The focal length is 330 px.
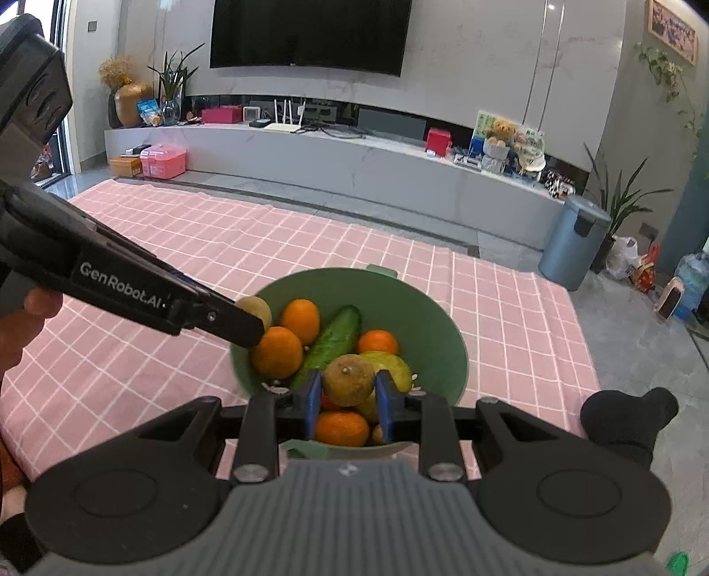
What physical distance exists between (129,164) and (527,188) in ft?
8.03

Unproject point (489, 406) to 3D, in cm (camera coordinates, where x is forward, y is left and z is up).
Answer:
(8.5, -3.9, -3.0)

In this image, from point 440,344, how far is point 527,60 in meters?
1.81

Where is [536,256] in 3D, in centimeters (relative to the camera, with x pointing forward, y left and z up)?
(154.6, -97.8, 23.1)

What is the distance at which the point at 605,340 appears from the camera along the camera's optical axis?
108.5 cm

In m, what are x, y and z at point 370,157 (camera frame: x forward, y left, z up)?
(1.592, -0.100, 0.733)

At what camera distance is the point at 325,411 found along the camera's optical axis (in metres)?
0.26

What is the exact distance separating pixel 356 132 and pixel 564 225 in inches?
48.45

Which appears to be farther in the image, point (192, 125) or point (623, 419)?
point (192, 125)

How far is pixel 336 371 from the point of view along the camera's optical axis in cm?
13.2

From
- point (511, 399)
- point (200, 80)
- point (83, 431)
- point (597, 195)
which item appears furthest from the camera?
point (200, 80)

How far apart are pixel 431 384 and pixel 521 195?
1.53 m

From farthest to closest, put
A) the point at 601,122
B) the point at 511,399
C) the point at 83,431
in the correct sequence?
1. the point at 601,122
2. the point at 511,399
3. the point at 83,431

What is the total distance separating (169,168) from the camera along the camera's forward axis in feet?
5.76

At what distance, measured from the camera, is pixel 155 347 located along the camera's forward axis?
32.1cm

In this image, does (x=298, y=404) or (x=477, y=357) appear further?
(x=477, y=357)

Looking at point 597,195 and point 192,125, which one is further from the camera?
point 192,125

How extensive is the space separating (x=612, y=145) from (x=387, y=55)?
137.3cm

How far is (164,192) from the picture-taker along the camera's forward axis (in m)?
0.64

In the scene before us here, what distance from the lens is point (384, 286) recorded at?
0.34m

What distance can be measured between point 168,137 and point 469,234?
2011 millimetres

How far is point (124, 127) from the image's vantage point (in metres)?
1.85

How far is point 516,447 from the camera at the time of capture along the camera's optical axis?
63mm
